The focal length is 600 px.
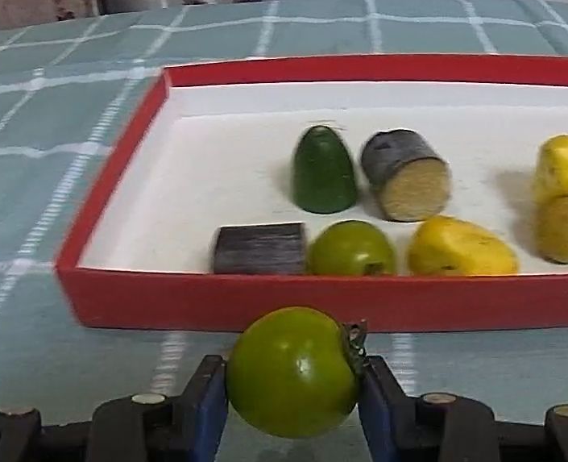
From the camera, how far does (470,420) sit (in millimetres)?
90

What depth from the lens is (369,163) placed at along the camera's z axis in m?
0.275

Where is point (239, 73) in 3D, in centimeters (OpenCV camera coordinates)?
(-2.8, -9.7, 36.4)

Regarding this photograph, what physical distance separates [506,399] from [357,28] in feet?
1.185

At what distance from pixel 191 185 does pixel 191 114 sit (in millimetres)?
75

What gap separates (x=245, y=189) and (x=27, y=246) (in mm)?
116

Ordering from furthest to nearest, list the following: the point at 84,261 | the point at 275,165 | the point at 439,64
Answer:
the point at 439,64 → the point at 275,165 → the point at 84,261

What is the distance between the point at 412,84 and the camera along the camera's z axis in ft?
1.165

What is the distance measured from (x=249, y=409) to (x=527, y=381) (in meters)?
0.122

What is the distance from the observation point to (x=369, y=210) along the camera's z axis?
0.940 ft

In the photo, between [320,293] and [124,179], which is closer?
[320,293]

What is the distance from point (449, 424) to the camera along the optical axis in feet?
0.296

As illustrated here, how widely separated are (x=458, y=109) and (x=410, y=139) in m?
0.104

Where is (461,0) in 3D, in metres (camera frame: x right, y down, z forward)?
(0.169, -0.221, 0.531)

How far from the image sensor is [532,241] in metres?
0.262

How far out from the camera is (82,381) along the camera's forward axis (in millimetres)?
221

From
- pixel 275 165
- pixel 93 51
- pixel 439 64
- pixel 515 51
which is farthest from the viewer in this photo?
pixel 93 51

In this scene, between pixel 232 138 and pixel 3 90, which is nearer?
pixel 232 138

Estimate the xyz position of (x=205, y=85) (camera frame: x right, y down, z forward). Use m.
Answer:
(-0.049, -0.091, 0.367)

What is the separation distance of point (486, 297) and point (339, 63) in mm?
199

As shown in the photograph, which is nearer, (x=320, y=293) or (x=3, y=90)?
(x=320, y=293)

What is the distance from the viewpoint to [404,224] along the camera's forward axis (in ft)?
0.907

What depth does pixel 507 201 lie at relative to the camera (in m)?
0.286
